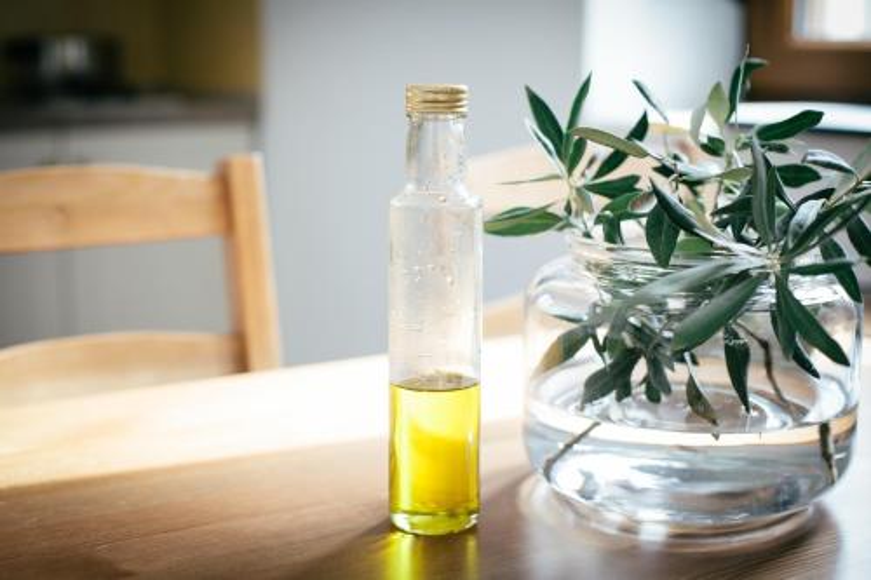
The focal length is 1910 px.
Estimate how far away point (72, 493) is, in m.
1.115
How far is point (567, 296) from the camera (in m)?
1.062
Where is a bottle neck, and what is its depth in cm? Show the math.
Pixel: (436, 150)
Opposite edges: (432, 190), (438, 114)
Size in pixels = sqrt((438 - 432)^2 + (190 - 114)^2) = 76 px
Real size ≈ 4.0 cm
Depth = focal length * real size / size in pixels = 1910 * 4.0 / 76 = 100.5 cm
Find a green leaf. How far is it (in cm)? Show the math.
Pixel: (763, 195)
Opposite edges: (755, 140), (767, 244)
Size in pixels = sqrt((767 - 755)^2 + (244 - 140)^2) = 105 px
Real size ≈ 5.4 cm
Depth = focal length * real size / size in pixels = 1910 * 5.4 / 105 = 98.2 cm
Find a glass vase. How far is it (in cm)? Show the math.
Pixel: (668, 436)
Opposite edges: (528, 366), (849, 453)
Size in pixels = sqrt((849 - 528)^2 + (453 - 366)^2) = 333 px
Real size ≈ 18.1 cm
Depth = focal length * real size / size in pixels = 1910 * 18.1 / 333 = 103.8 cm
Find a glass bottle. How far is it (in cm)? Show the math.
Pixel: (434, 323)
Opposite edges: (434, 532), (438, 86)
Size in pixels = sqrt((438 - 434)^2 + (532 - 86)^2) = 446 px
Real size ≈ 23.9 cm
Depth = focal length * real size / size in pixels = 1910 * 23.9 / 446 = 102.4 cm
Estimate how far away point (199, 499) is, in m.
1.101
